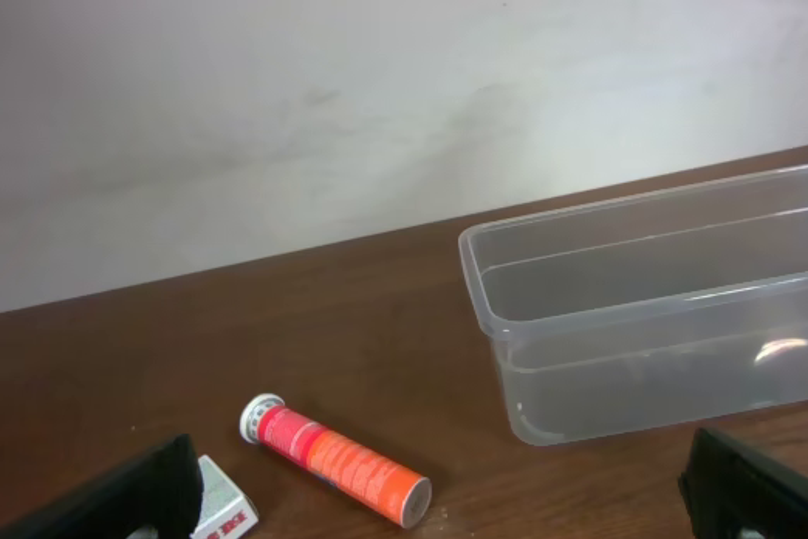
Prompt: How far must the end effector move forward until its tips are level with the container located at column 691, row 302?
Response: 146 millimeters

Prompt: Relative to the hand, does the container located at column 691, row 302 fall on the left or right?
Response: right

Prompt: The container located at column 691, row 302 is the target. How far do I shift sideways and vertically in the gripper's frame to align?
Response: right: 120 millimeters, down: 46 millimeters

